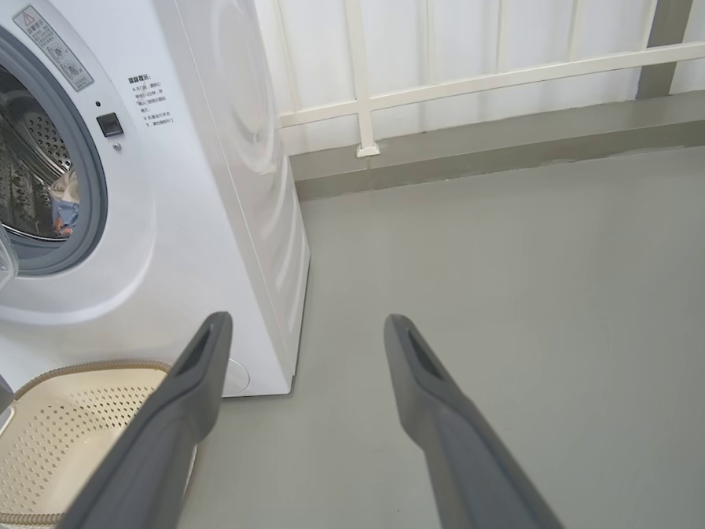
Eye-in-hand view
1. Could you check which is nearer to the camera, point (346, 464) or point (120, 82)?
point (120, 82)
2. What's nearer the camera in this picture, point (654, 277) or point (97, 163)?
point (97, 163)
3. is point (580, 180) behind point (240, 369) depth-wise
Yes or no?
yes
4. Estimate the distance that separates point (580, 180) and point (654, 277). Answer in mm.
approximately 383 millimetres
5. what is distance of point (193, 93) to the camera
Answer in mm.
approximately 344 millimetres
